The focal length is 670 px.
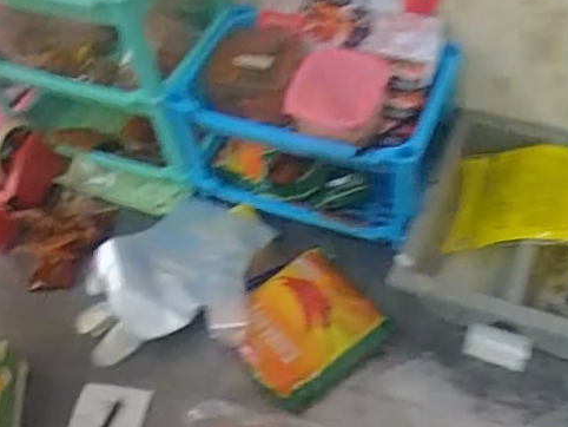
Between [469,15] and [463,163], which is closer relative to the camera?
[469,15]

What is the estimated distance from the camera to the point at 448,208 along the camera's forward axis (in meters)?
0.793

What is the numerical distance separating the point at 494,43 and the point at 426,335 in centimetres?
34.9

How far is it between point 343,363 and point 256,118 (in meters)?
0.289

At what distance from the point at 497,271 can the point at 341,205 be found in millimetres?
207

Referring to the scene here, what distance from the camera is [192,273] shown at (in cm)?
83.0

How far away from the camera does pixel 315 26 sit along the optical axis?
2.709 feet

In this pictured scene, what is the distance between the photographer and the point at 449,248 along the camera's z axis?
0.797 m

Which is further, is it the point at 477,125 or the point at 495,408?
the point at 477,125

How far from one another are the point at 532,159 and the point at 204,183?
16.49 inches

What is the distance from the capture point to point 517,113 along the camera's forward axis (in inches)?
32.21

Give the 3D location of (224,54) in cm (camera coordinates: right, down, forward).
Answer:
(-7.2, -19.4, 82.9)

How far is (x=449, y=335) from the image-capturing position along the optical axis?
2.495 ft

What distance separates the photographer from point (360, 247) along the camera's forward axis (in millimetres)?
829

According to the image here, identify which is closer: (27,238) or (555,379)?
(555,379)

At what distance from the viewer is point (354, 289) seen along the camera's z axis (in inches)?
31.12

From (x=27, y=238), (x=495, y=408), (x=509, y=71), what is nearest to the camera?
(x=495, y=408)

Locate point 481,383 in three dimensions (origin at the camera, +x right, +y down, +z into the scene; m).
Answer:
(0.216, 0.186, 0.730)

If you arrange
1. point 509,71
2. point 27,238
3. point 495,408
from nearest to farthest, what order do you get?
point 495,408 → point 509,71 → point 27,238

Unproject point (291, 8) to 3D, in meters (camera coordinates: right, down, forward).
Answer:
(0.010, -0.254, 0.839)

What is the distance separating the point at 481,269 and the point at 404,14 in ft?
1.037

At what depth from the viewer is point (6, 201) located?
0.895 m

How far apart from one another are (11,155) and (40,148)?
73 mm
